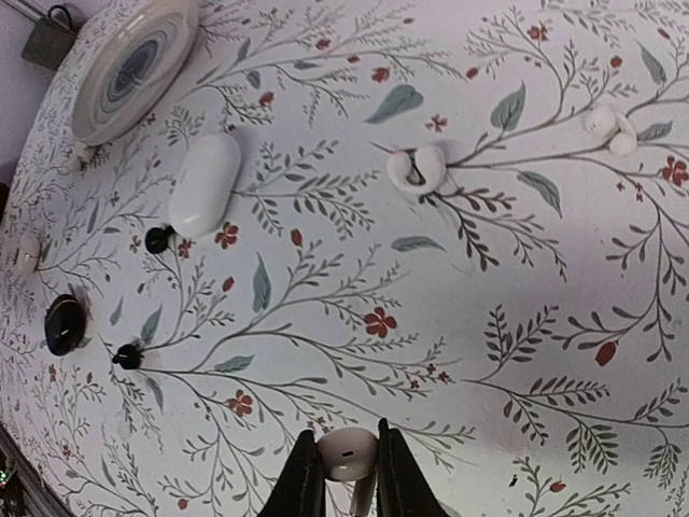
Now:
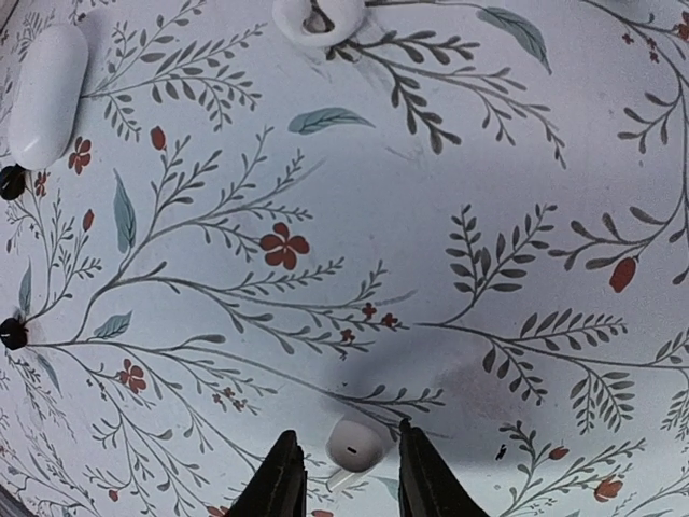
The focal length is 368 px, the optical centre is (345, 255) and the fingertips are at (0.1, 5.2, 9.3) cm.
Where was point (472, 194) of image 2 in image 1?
[503, 297]
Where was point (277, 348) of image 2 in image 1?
[364, 390]
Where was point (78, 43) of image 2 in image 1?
[235, 152]
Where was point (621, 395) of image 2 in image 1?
[607, 444]
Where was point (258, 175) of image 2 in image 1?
[368, 274]
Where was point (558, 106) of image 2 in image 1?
[564, 239]
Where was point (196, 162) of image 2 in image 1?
[324, 259]
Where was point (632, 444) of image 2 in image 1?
[618, 486]
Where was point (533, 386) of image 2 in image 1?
[538, 430]
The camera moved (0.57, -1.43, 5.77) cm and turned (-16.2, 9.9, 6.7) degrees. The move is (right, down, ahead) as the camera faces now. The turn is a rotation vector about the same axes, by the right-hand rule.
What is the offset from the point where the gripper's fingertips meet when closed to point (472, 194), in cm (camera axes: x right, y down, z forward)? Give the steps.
Same point in image 1: (503, 297)
Lens distortion: too large to triangulate
Depth ~ 9.4 cm
Right of the camera ~ 3.4 cm
Down from the camera ~ -1.7 cm
Offset = (right, down, depth) - fingertips = (3.4, -1.7, 9.4) - (0.1, 5.2, 9.3) = (3.3, -6.9, 0.1) cm
Is that point where the fingertips would close? no
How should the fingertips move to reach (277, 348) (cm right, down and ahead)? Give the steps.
Same point in image 1: (364, 390)
Lens distortion: too large to triangulate
Depth ~ 11.0 cm
Right of the camera = (x - centre x) * depth / focal length = (277 - 345) * 11.0 / 368 = -2.0 cm
Down from the camera = (y - centre y) * depth / focal length = (348 - 255) * 11.0 / 368 = 2.8 cm
Offset = (right, down, depth) - fingertips = (-2.0, 2.8, 11.0) - (0.1, 5.2, 9.3) = (-2.1, -2.4, 1.7) cm
Is that point where the fingertips would close? no
